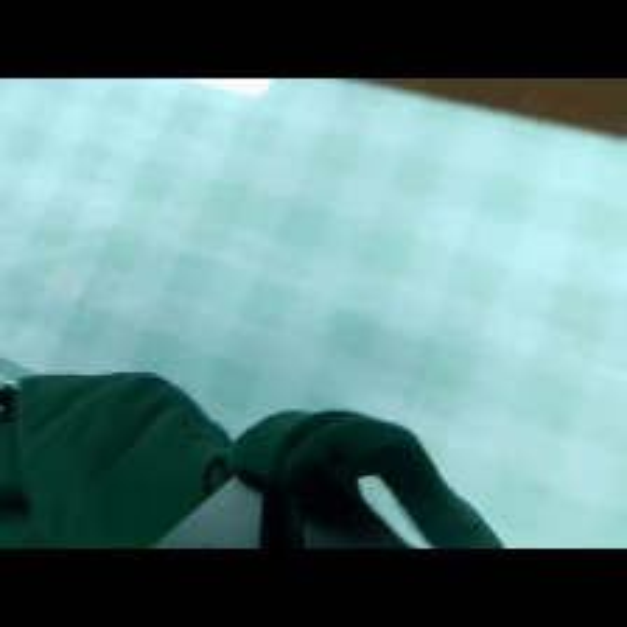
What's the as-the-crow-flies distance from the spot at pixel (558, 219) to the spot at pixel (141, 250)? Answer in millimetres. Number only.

372

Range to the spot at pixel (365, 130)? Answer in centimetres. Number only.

59.4

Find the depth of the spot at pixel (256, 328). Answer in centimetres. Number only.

56.9

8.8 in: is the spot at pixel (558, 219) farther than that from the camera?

yes

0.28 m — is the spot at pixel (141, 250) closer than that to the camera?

no

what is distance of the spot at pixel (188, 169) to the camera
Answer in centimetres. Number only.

62.7

